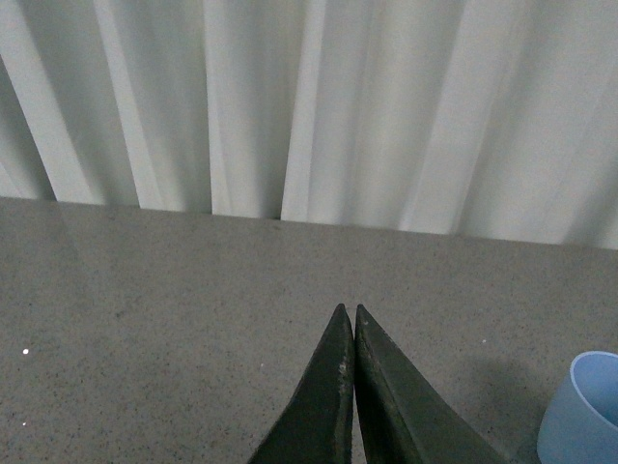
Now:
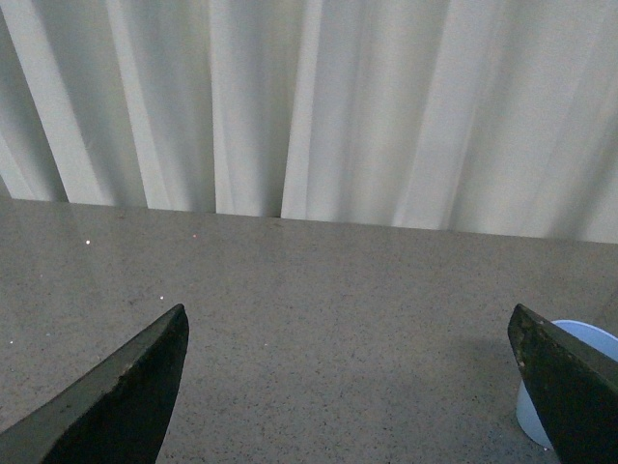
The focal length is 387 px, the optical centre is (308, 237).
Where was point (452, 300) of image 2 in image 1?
[464, 314]
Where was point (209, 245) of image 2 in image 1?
[203, 249]
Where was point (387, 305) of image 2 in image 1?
[394, 320]
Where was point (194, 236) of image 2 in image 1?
[188, 239]
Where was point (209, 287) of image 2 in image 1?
[202, 298]
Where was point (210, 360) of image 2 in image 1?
[201, 382]
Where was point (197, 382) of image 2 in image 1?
[186, 408]
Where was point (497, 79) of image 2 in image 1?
[517, 74]
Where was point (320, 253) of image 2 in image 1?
[321, 260]
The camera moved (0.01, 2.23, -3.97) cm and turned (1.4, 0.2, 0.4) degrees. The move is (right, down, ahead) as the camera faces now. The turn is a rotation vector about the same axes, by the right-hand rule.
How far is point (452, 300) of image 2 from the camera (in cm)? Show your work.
In image 1: (464, 314)
Lens distortion: small
Corrected for the turn = (464, 314) rotated by (-1.4, -0.2, -0.4) degrees = (464, 323)
Parallax in y = 323 - 300 = 23 px
Pixels from centre = 323 - 237 = 86 px
Depth = (focal length × move down - pixels from centre × move ahead) / parallax = (387 × 2.23 - 86 × (-3.97)) / 23 = (863.01 - (-341.42)) / 23 = 1204.43 / 23 = 52.4 cm
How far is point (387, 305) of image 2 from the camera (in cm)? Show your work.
In image 1: (394, 320)
Lens distortion: small
Corrected for the turn = (394, 320) rotated by (-1.4, -0.2, -0.4) degrees = (394, 329)
Parallax in y = 329 - 305 = 24 px
Pixels from centre = 329 - 237 = 92 px
Depth = (focal length × move down - pixels from centre × move ahead) / parallax = (387 × 2.23 - 92 × (-3.97)) / 24 = (863.01 - (-365.24)) / 24 = 1228.25 / 24 = 51.2 cm
